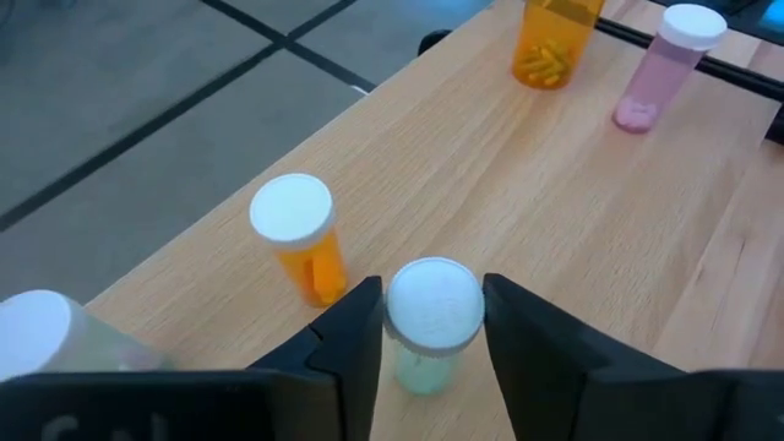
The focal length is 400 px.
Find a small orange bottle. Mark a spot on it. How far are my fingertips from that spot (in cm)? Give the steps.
Where the fingertips would meet: at (432, 293), depth ≈ 11.0 cm
Small orange bottle: at (292, 207), depth ≈ 12.5 cm
Forward = object depth − fingertip depth = 12.5 − 11.0 = 1.5 cm
Right of the fingertips ≈ -4.3 cm
Down from the fingertips ≈ -2.4 cm
Distance = √(forward² + right² + down²) = √(1.5² + (-4.3)² + (-2.4)²) = 5.1 cm
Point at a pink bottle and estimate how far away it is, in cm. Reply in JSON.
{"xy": [692, 28], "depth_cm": 17.6}
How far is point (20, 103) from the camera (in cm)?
164.9
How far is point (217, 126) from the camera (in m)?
1.560
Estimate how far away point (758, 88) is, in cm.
43.6
